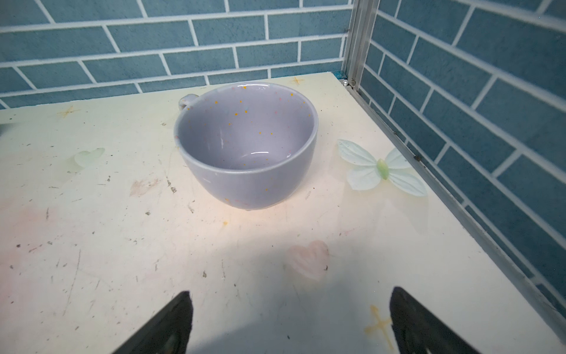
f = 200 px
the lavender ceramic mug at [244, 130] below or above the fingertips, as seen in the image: above
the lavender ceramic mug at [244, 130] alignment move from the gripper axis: 4.4 cm to the left, then 3.7 cm up
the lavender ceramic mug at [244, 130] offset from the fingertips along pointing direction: 16.1 cm
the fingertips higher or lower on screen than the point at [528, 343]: higher
